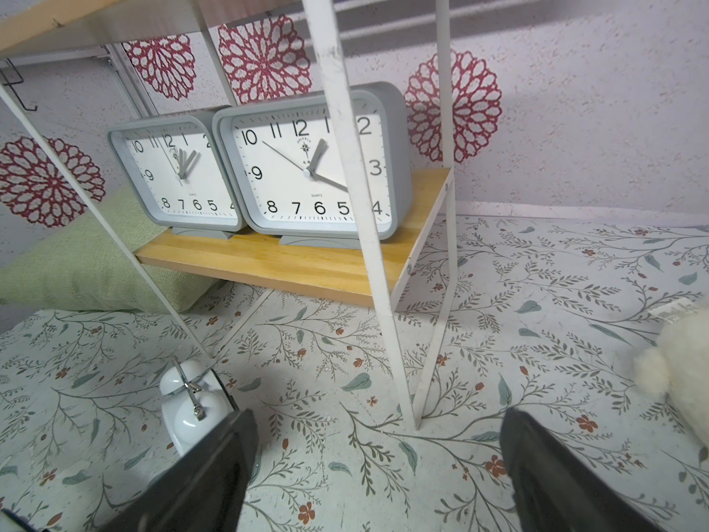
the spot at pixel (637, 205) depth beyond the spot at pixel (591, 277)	3.3 inches
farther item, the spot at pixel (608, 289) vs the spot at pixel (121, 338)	The spot at pixel (121, 338)
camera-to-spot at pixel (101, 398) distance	16.1 inches
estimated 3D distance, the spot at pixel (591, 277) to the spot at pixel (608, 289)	1.0 inches
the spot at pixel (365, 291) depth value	7.9 inches
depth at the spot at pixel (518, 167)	19.8 inches
